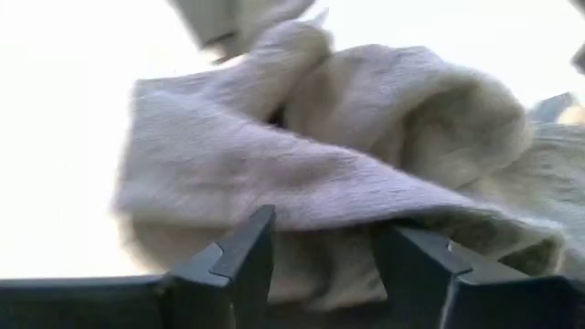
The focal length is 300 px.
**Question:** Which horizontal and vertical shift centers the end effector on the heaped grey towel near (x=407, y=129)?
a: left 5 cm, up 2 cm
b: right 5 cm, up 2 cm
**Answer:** b

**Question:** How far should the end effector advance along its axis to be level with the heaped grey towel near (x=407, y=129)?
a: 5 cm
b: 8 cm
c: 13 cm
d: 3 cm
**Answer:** a

